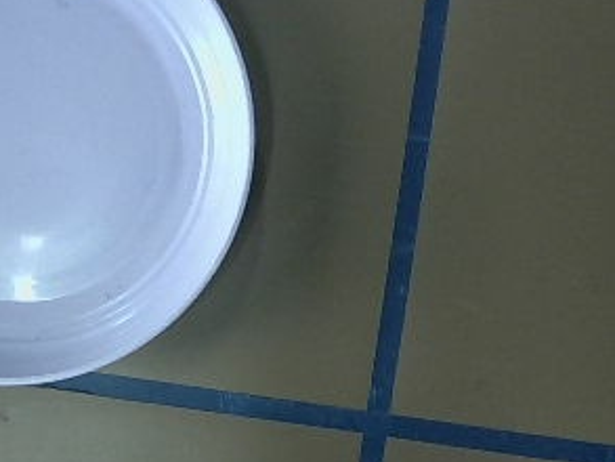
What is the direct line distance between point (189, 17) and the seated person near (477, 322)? can't see any seated person
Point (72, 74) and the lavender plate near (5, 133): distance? 1.5 inches
